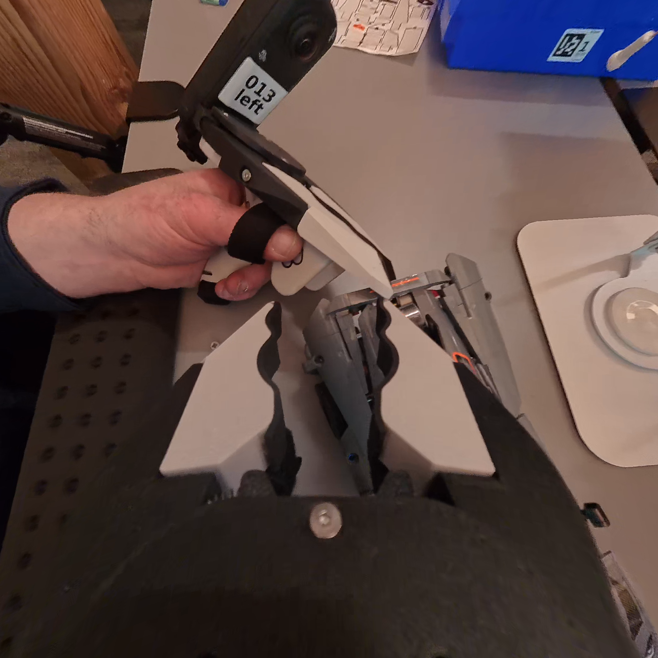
Question: Which is nearest the camera out of the point at (280, 2) and the point at (72, 290)?
Answer: The point at (280, 2)

Question: Please report how much more distance separates the camera from the point at (143, 72) than from the point at (448, 363).
Answer: 25.8 centimeters

Question: How much extra depth does the point at (34, 36) have over the point at (376, 214)?
Answer: 9.5 centimeters

Question: Please tell me the depth of the point at (535, 281) as seen from the camera.
Answer: 26.1 centimeters

Question: What is the distance between the point at (72, 290) and the point at (448, 363), measured point to point?
Answer: 24.8 centimeters

